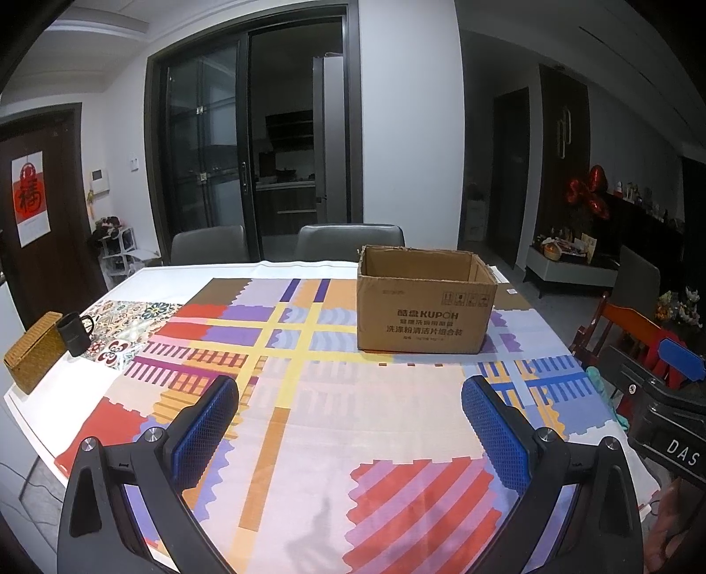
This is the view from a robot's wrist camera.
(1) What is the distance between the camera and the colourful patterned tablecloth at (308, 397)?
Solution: That's 39.4 centimetres.
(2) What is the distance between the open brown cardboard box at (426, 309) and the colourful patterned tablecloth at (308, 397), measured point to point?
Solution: I get 23.1 centimetres.
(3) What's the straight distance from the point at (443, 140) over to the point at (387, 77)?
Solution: They're about 47.8 centimetres apart.
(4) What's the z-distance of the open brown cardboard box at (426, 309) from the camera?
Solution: It's 42.5 centimetres away.
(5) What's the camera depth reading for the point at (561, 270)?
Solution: About 189.1 centimetres.
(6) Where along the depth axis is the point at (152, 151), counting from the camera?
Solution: Depth: 135.4 centimetres.
